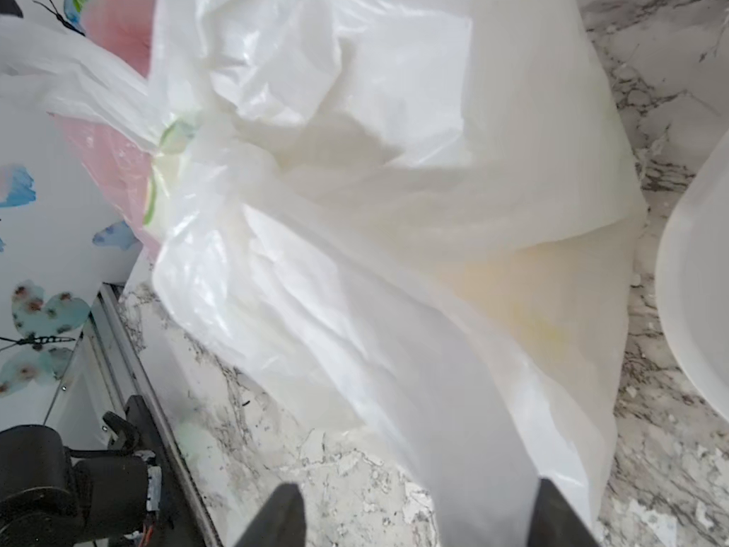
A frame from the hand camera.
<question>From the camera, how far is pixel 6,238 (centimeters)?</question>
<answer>~60.1 cm</answer>
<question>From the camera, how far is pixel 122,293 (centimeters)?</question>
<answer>~64.5 cm</answer>
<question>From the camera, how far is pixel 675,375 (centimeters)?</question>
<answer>~21.4 cm</answer>
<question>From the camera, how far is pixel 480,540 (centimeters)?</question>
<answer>~8.3 cm</answer>
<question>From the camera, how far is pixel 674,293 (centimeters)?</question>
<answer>~15.9 cm</answer>
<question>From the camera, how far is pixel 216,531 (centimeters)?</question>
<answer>~42.4 cm</answer>
